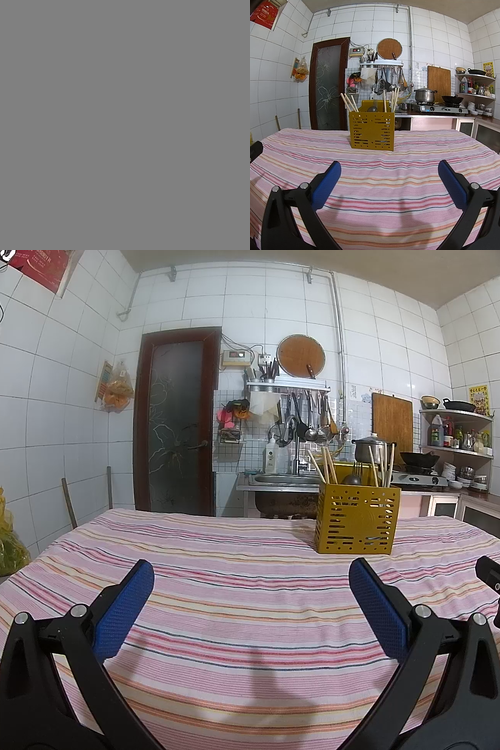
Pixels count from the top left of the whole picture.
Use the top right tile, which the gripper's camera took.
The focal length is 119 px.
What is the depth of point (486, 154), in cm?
29.9
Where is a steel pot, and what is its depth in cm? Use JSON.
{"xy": [425, 94], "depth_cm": 128.5}
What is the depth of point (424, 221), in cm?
13.4
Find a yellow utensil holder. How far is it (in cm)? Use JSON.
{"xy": [372, 131], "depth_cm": 38.4}
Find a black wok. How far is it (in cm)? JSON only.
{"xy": [453, 99], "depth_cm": 132.7}
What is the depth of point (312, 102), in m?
1.552
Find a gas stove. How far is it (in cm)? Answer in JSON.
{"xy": [439, 109], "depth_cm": 124.1}
